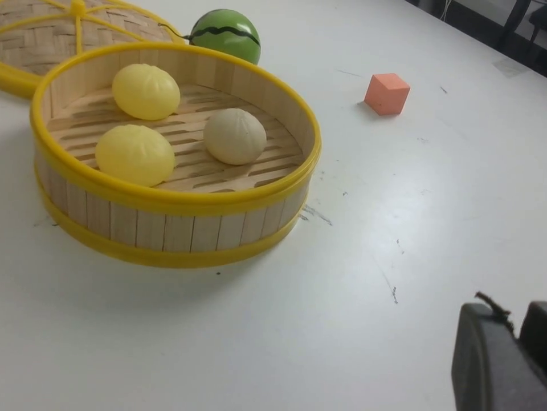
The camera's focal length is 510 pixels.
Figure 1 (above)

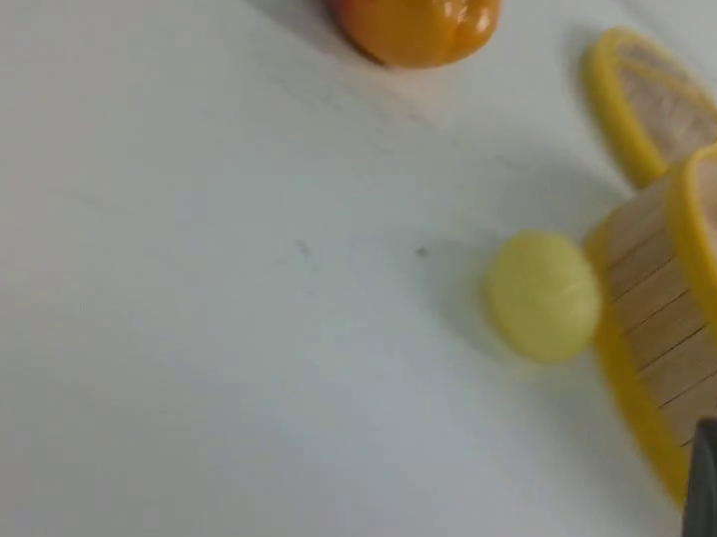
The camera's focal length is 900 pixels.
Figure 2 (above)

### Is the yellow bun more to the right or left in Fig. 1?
Left

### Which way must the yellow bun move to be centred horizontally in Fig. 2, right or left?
Left

